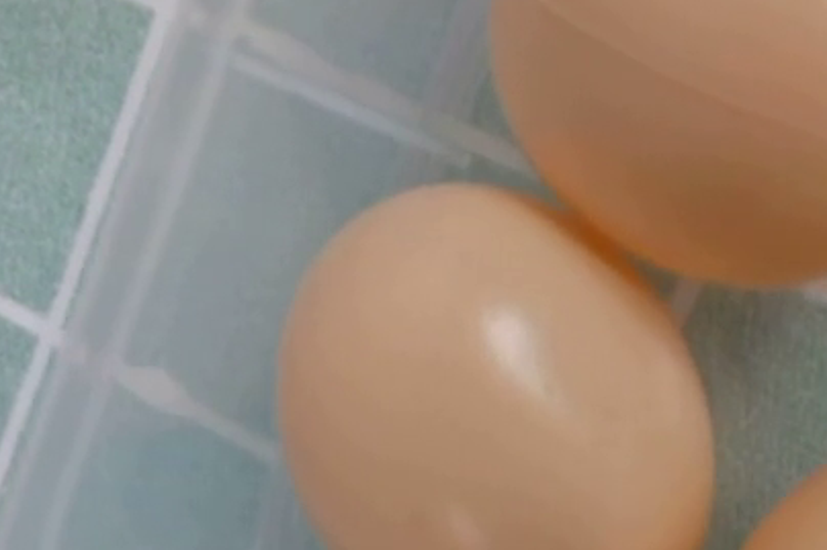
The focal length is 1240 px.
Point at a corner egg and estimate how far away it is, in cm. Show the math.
Position in the image: (488, 411)
Edge pixels: (292, 470), (693, 370)
Size in pixels = √((693 − 292)² + (470 − 370)²) = 413 px
Physical size ≈ 4.4 cm
Depth = focal length × physical size / size in pixels = 1240 × 4.4 / 413 = 13.2 cm
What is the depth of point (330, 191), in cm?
16.3
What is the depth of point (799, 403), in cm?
14.1
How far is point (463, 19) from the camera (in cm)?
15.4
